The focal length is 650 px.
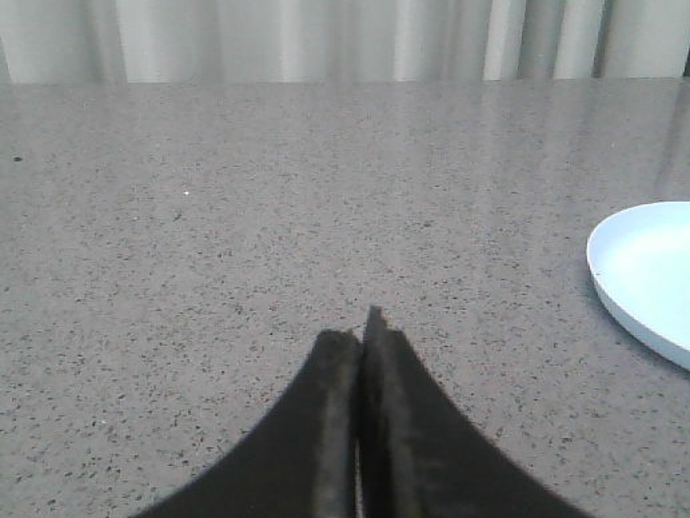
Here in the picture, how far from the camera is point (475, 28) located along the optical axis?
0.74m

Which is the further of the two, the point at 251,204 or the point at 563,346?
the point at 251,204

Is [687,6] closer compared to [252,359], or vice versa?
[252,359]

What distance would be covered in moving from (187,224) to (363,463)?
15.23 inches

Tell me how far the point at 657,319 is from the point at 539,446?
0.12 m

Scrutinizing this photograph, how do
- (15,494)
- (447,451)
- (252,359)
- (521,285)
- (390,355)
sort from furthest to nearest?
(521,285), (252,359), (15,494), (390,355), (447,451)

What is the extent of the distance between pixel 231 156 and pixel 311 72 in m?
0.23

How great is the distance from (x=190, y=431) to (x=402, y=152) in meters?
0.34

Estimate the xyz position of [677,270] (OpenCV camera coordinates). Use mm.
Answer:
(211, 7, 413)

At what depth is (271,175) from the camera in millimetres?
537

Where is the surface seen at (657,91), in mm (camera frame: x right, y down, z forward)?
(350, -188, 720)

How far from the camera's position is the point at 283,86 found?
0.73 m

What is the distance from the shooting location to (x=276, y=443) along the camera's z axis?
0.08m

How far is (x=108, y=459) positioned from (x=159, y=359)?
64 mm

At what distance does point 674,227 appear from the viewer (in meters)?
0.45

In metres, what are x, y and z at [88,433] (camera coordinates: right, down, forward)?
(-0.117, 0.079, 0.309)

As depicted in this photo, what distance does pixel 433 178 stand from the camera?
0.53 meters

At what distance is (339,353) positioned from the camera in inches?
4.26

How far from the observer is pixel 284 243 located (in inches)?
17.58

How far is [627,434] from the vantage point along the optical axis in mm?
305

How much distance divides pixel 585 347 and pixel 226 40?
21.40 inches

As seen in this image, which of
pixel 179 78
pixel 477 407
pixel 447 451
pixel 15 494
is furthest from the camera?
pixel 179 78

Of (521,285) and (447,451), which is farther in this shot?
(521,285)
